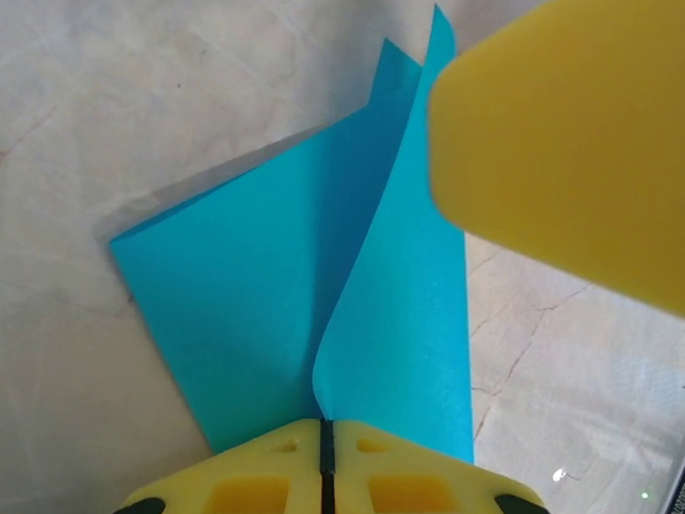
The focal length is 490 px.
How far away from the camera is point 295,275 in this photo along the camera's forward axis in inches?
3.30

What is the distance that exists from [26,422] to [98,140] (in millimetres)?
37

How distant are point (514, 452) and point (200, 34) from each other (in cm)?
15.6

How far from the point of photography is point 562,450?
0.193 metres

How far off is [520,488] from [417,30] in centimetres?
8.5

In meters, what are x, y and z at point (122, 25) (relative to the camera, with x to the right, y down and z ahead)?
(-0.028, -0.030, 0.061)

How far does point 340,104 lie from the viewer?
0.291 ft

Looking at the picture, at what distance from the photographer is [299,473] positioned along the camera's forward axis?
6.8 cm

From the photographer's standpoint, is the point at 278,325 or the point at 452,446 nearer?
the point at 278,325

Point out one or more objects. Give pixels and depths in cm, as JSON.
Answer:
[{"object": "paper plane", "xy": [281, 272], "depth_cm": 8.2}]

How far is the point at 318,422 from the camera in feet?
0.281

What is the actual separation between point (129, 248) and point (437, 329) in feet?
0.240

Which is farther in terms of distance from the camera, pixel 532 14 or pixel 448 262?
pixel 448 262

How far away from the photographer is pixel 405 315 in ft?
0.346

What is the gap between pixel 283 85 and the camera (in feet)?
0.260

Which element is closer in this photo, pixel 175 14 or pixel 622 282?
pixel 622 282

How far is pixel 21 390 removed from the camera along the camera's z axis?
5.9 centimetres

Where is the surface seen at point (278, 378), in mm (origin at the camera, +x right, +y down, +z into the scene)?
(-11, 21, 84)
